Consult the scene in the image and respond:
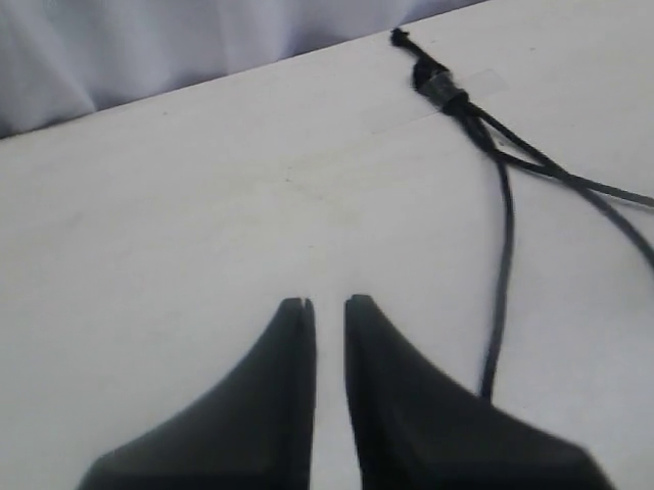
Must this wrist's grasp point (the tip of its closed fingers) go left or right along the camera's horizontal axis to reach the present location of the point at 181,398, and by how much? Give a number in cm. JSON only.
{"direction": "left", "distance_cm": 9.6}

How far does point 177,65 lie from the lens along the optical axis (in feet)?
1.62

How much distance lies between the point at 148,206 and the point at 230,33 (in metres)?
0.19

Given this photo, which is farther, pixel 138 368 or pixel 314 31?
pixel 314 31

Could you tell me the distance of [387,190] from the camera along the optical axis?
1.392 feet

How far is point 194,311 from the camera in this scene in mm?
367

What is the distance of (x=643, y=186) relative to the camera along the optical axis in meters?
0.41

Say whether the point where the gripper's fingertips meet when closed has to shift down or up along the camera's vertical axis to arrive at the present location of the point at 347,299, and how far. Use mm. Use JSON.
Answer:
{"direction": "down", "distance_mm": 25}

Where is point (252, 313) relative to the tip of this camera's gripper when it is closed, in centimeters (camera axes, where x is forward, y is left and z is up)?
(24.4, 5.4, -3.5)

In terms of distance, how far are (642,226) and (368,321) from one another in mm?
375

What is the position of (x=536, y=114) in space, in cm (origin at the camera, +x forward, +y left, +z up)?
(46.7, -19.5, 9.9)

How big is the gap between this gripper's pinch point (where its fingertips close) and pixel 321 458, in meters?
0.22

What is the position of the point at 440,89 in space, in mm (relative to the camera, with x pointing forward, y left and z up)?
(475, -109, 125)

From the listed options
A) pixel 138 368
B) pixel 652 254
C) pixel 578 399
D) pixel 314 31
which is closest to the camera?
pixel 578 399

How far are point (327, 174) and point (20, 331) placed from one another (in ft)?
0.86

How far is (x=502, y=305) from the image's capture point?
0.36 meters

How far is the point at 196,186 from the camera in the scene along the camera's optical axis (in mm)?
435

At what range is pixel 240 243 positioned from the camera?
1.311 feet

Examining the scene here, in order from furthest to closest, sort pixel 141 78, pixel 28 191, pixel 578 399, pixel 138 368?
pixel 141 78
pixel 28 191
pixel 138 368
pixel 578 399

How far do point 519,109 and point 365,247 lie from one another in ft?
0.69

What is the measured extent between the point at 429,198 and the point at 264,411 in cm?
36.4

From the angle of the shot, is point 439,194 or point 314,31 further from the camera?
point 314,31

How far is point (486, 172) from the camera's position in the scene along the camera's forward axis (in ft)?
1.41

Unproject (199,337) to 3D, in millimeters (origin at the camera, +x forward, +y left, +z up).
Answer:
(355, 88, -81)

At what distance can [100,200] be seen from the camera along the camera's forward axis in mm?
430

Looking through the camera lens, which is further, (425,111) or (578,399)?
(425,111)

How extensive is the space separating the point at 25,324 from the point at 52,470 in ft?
0.36
